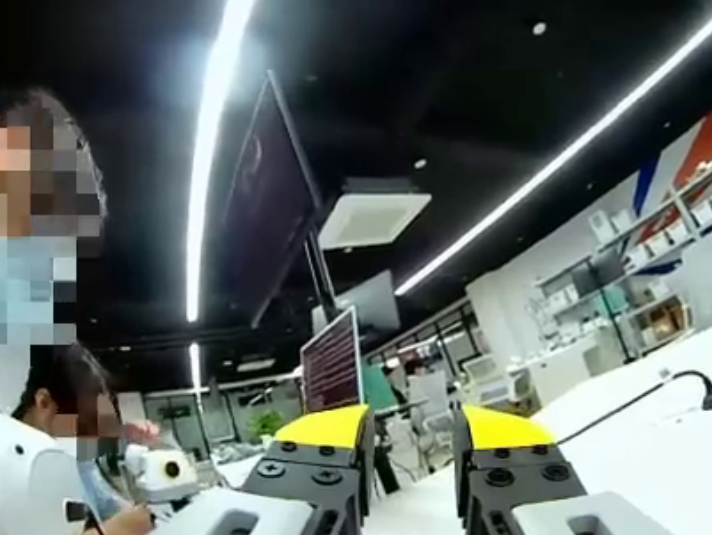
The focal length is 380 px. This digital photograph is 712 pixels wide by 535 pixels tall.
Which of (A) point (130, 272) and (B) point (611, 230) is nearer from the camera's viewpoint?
(A) point (130, 272)

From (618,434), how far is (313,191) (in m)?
0.622

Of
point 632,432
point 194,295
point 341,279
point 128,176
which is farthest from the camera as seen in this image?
point 341,279

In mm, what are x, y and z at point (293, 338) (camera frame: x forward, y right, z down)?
(5100, -878, 987)

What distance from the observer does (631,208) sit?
417.4 centimetres

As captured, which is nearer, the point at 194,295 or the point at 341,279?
the point at 194,295

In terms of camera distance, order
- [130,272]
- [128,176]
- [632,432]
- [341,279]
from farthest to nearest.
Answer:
1. [341,279]
2. [130,272]
3. [128,176]
4. [632,432]

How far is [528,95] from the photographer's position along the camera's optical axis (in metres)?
2.528

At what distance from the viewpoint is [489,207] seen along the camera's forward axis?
4.009 metres

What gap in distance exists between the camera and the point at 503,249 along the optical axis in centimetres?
508.7

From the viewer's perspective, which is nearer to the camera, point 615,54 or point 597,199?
point 615,54

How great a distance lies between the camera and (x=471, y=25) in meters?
1.877

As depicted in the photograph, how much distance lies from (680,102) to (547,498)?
16.603 ft

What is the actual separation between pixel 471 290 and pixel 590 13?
4020 millimetres

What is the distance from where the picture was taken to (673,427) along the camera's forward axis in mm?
305

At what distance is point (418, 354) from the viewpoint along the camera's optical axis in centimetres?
491.7

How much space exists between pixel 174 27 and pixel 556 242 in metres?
5.139

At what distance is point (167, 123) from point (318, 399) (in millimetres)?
2134

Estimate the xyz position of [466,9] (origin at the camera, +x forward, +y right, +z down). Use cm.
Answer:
(176.8, 60.4, -153.5)

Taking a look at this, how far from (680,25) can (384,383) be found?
12.402 feet

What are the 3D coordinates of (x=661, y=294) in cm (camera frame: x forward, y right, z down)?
(376.7, 403.4, 45.6)

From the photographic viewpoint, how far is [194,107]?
6.815ft

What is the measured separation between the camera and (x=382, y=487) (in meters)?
0.729
